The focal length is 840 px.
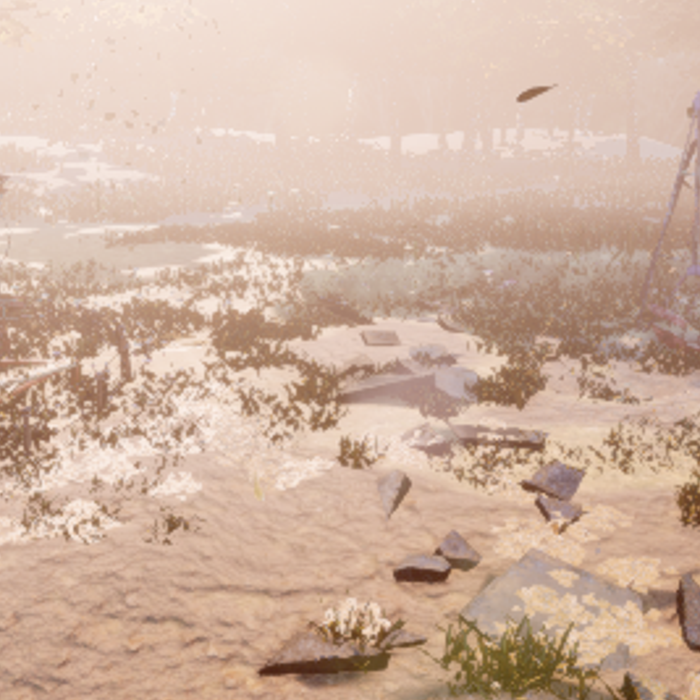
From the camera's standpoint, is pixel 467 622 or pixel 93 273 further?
pixel 93 273

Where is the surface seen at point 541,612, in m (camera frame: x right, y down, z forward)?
(2.02, 2.68, 9.26)

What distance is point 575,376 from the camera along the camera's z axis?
60.5ft

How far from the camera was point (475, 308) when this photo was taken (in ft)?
79.6

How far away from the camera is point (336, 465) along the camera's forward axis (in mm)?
13464

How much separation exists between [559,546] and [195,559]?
14.5 feet

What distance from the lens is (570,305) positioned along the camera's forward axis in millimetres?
25039

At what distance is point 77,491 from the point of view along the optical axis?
1173cm

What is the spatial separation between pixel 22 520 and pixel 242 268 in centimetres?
1791

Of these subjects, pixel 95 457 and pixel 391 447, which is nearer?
pixel 95 457

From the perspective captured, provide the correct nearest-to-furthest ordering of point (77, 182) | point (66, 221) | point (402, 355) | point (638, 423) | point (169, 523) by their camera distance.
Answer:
point (169, 523), point (638, 423), point (402, 355), point (66, 221), point (77, 182)

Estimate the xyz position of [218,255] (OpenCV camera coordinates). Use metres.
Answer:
(-4.84, -3.63, 30.93)

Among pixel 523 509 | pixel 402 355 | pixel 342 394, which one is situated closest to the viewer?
pixel 523 509

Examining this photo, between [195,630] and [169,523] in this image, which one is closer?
[195,630]

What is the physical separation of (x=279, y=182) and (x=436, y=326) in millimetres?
36658

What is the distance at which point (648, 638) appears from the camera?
891 cm

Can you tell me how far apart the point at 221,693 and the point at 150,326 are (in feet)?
45.0

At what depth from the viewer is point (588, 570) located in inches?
405

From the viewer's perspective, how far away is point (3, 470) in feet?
40.9

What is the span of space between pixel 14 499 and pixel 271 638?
14.7ft

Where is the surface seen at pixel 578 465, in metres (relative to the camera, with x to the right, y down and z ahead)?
(3.51, 1.68, 13.20)

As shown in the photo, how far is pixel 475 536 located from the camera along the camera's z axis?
11.1m

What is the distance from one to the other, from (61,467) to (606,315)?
15685 millimetres
